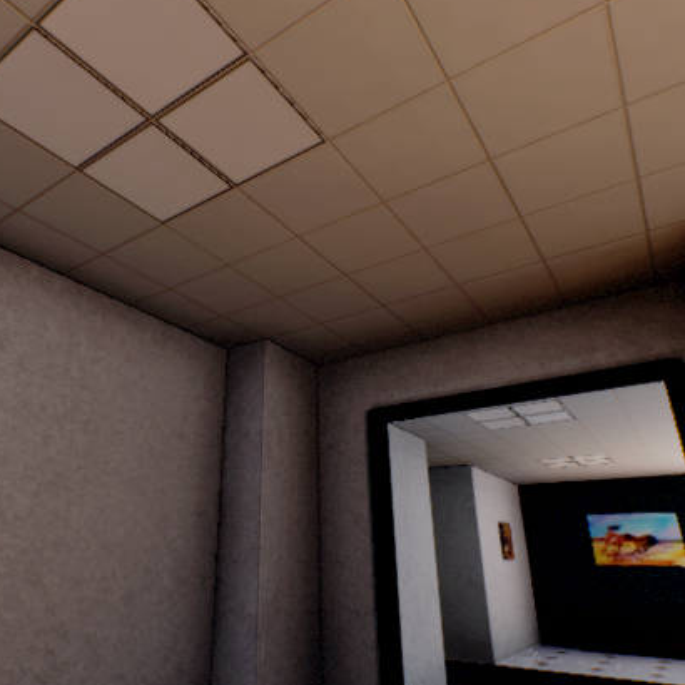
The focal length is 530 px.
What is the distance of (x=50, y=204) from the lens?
247 centimetres

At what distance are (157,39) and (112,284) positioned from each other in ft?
5.98

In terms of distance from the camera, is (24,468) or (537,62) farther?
(24,468)

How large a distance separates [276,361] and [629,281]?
7.92 feet

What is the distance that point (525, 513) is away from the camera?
38.2ft

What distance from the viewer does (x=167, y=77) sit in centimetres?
187

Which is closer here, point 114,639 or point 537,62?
point 537,62

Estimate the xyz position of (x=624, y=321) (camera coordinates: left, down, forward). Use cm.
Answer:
(-174, -13, 358)

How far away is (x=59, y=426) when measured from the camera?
2855 millimetres

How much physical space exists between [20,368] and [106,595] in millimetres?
1368

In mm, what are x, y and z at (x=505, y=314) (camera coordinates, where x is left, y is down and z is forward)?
(-1104, -187, 3858)

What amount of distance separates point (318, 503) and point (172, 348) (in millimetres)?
1681

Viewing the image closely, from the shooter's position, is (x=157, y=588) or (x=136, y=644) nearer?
(x=136, y=644)

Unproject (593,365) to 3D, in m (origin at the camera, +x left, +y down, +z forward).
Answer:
(-1.56, 0.15, 3.58)

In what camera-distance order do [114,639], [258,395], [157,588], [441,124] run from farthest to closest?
[258,395] > [157,588] > [114,639] > [441,124]

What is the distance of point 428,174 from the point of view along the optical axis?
2.45m

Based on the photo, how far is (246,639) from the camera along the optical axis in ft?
11.0

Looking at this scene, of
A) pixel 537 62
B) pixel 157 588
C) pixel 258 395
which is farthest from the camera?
pixel 258 395

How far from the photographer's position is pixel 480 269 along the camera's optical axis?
128 inches

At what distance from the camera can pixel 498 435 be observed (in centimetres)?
737

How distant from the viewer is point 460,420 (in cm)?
658

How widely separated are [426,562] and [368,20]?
6.32 metres

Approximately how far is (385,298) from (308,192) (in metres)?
1.19
